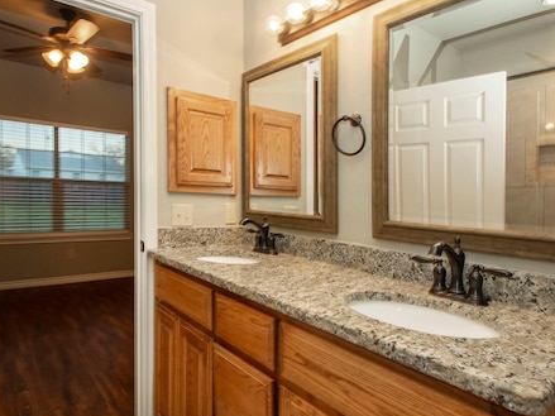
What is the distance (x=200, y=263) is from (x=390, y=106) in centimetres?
94

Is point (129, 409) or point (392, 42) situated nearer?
point (392, 42)

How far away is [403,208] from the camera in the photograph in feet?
4.25

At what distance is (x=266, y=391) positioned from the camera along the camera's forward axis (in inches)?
40.7

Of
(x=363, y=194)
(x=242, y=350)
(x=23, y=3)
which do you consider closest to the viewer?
(x=242, y=350)

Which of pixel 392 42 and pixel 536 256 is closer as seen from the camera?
pixel 536 256

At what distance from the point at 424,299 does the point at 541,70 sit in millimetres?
700

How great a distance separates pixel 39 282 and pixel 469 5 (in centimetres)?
515

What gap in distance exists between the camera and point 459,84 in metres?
1.15

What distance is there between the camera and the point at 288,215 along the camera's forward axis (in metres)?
1.77

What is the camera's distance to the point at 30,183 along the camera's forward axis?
14.4 feet

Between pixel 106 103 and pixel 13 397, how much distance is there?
12.5 feet

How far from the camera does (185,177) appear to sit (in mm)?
1834

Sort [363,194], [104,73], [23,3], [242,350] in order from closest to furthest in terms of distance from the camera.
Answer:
[242,350], [363,194], [23,3], [104,73]

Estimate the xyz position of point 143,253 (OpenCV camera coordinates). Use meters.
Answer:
(-0.66, 0.22, 1.76)

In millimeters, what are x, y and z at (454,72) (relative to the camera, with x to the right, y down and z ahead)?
(565, -434, 1157)

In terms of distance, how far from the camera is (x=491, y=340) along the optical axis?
734 mm

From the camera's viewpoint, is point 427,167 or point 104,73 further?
point 104,73

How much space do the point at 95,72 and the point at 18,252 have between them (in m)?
2.38

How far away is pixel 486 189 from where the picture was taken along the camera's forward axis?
1.09m

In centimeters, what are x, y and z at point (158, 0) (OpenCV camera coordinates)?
(-59, -103, 177)

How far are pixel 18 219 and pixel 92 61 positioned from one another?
2.18 meters

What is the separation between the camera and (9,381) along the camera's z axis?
2231mm
